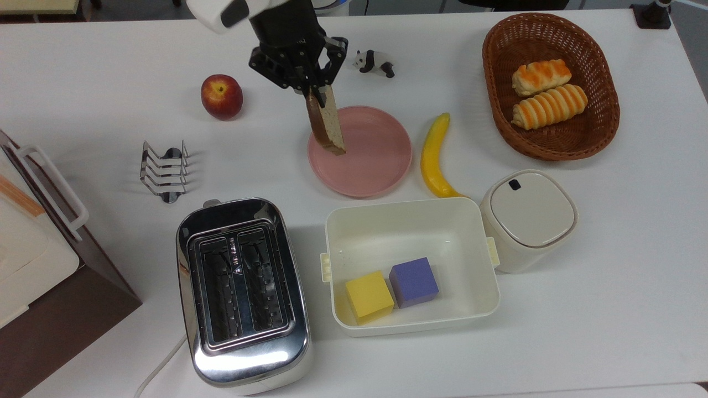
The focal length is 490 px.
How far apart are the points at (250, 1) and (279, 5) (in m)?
0.05
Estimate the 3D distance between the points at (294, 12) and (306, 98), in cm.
14.7
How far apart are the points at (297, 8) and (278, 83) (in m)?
0.13
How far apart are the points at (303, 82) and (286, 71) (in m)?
0.04
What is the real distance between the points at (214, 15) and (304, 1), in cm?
10.5
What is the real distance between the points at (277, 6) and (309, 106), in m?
0.17
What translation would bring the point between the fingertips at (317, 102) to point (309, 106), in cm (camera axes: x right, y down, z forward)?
-1.0, 0.7, -0.8
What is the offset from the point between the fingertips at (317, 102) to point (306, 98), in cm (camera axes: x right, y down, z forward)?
-1.3, -0.2, -2.1
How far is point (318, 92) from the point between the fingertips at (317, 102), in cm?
2.9
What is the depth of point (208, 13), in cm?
49.7
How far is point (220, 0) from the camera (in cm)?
49.5
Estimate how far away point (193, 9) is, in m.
0.52
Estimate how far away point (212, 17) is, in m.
0.49
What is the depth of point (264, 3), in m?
0.51
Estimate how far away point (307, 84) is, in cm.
67.0
